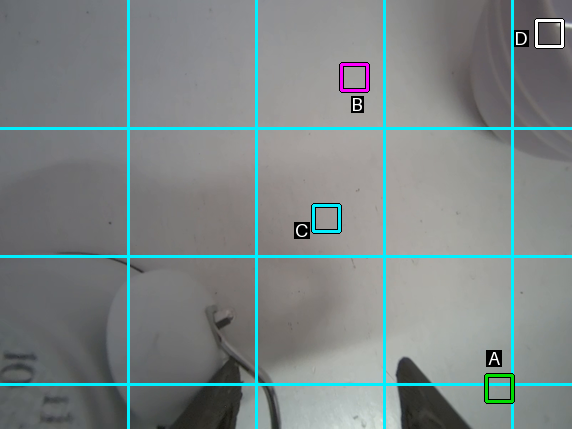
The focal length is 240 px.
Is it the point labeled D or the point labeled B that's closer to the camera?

The point labeled D

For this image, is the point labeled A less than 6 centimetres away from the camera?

No

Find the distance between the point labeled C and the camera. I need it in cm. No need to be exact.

14 centimetres

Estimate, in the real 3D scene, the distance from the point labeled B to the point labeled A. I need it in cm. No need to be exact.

19 centimetres

